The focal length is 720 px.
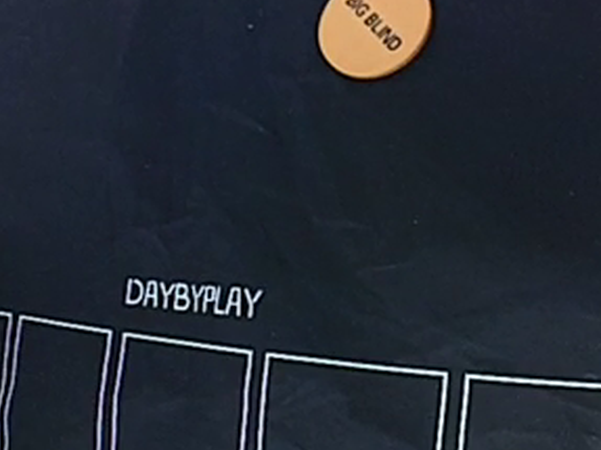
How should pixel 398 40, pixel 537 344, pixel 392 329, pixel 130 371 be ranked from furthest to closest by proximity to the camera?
pixel 130 371, pixel 398 40, pixel 392 329, pixel 537 344

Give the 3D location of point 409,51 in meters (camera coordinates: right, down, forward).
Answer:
(0.041, -0.067, 0.268)

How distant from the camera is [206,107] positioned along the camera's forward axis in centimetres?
31.2

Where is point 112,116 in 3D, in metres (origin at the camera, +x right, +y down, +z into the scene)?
(-0.093, -0.053, 0.342)

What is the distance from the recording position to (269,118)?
29.5 cm

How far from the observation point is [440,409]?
0.768 feet

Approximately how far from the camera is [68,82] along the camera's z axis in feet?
1.20

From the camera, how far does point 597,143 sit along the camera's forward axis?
227mm

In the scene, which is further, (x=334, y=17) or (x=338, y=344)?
(x=334, y=17)

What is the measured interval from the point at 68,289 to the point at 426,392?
183 mm

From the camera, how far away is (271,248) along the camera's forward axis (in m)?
0.28

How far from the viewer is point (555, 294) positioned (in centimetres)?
22.3

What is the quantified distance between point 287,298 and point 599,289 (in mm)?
116

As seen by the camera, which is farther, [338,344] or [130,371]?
[130,371]

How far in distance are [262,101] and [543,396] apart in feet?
0.54

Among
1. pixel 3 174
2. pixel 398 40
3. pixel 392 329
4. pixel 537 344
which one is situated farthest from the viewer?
pixel 3 174

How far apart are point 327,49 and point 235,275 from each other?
0.324 ft

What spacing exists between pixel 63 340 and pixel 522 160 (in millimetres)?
224

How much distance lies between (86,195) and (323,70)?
0.13 metres

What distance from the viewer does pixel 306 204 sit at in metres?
0.28

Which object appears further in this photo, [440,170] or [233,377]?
[233,377]

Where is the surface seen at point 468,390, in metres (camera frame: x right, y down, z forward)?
(0.056, 0.056, 0.231)

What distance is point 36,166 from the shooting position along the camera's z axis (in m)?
0.36
